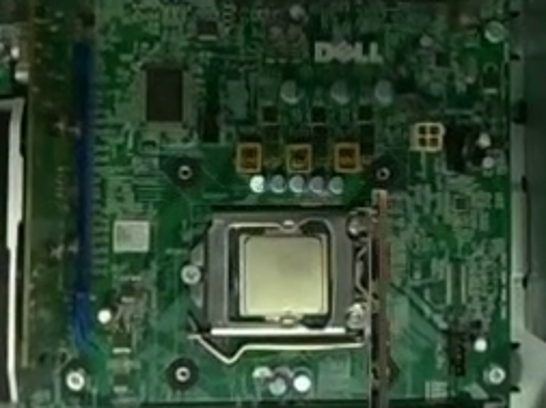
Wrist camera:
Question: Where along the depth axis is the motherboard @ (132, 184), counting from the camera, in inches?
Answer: 12.7

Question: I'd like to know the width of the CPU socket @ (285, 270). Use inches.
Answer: 2.4

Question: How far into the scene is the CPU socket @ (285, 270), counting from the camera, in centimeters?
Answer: 31.9

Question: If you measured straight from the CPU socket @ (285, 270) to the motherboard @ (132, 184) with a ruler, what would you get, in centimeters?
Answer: 6.6

